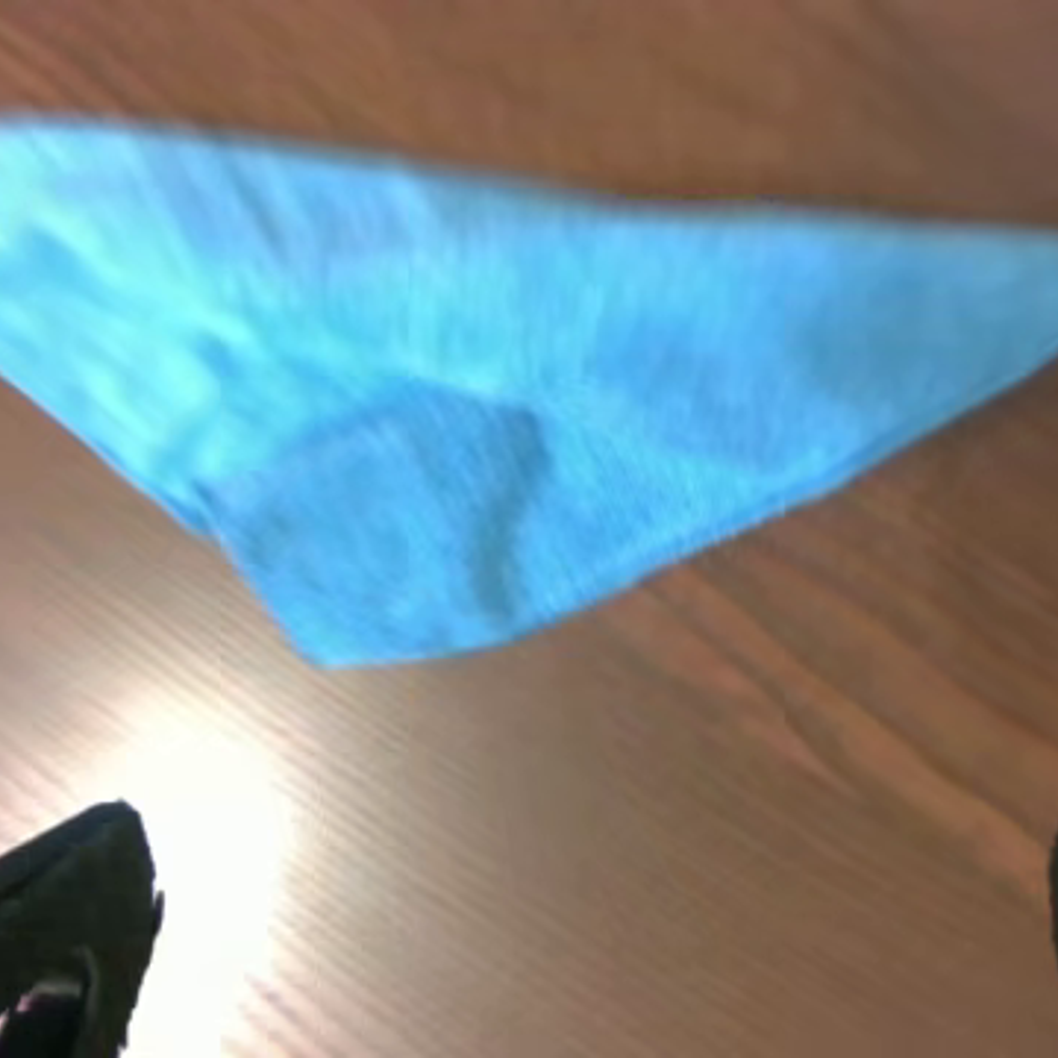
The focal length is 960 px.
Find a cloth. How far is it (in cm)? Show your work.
Position in the image: (462, 383)
Opposite edges: (485, 645), (537, 186)
Apparent size = √((537 - 485)² + (645 - 186)²) = 462 px
True size ≈ 15.3 cm
Depth = focal length · true size / apparent size = 960 · 15.3 / 462 = 31.8 cm
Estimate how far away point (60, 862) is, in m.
0.080
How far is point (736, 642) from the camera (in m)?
0.304
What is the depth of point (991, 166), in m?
0.310
